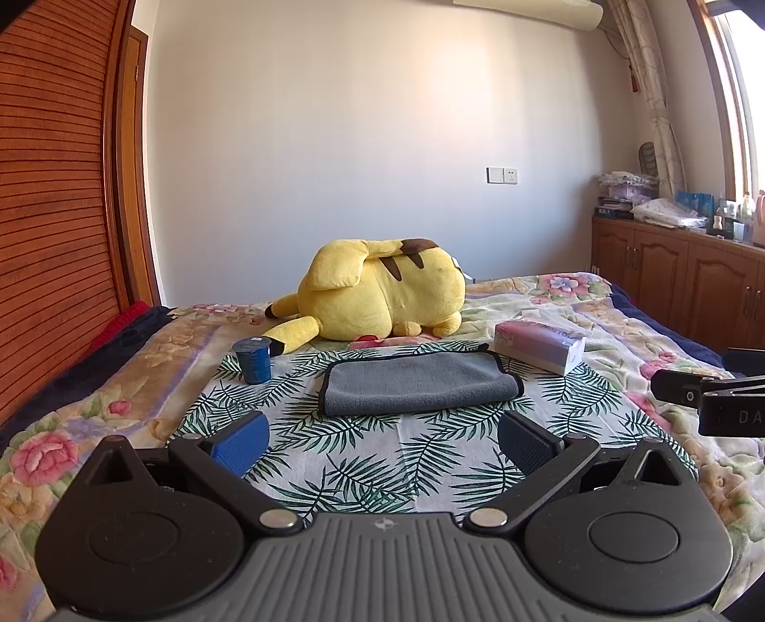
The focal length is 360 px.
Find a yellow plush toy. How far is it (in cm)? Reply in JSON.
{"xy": [383, 292], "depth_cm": 78.4}
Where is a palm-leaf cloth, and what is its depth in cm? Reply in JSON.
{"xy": [335, 455], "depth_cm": 40.5}
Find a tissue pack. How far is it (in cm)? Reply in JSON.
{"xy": [540, 347], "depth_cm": 57.2}
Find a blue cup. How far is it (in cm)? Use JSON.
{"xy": [252, 360], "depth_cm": 55.9}
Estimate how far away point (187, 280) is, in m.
1.758
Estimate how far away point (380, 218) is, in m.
1.724
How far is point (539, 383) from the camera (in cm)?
53.6
